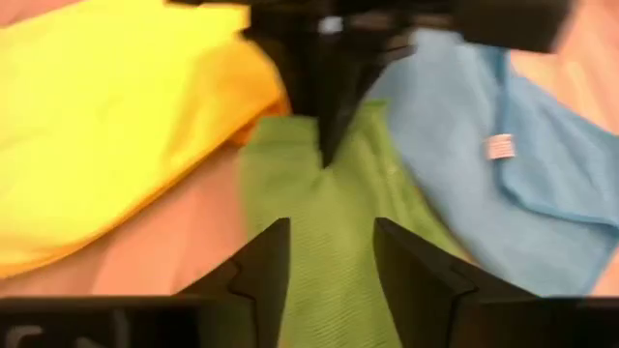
Suppose the soft blue microfiber towel located at x=455, y=91 gets flicked horizontally so it leaves the picture as soon as possible. Does it go right or left?
right
To get the soft blue microfiber towel located at x=455, y=91 out of the picture by the shortest sideways route, do I slide it right or left?
right
